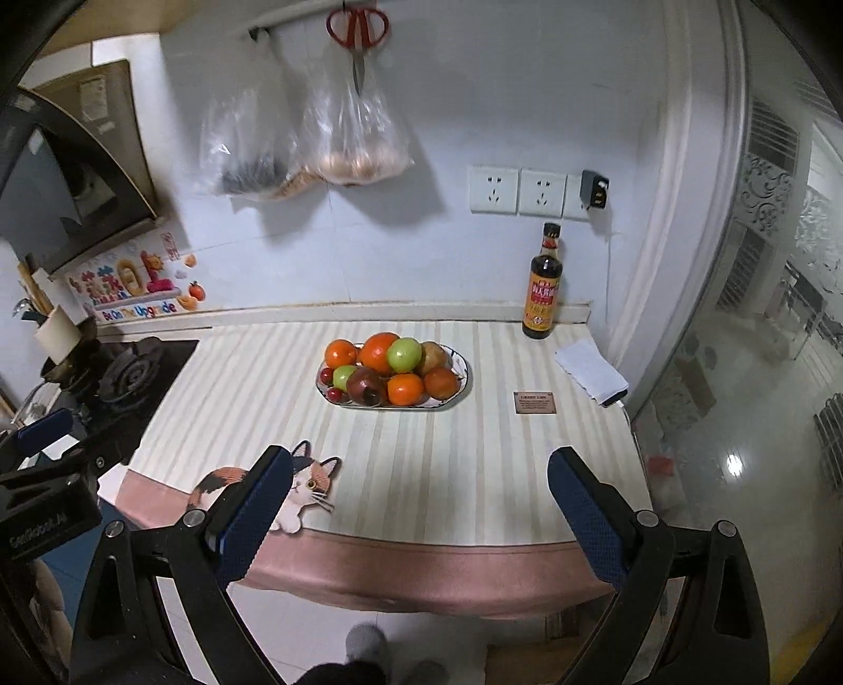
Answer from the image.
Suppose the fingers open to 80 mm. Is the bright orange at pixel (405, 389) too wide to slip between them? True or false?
False
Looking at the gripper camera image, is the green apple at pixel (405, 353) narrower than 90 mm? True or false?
True
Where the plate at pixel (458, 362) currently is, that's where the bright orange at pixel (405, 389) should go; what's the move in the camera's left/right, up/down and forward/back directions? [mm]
94 right, 41 up and 78 forward
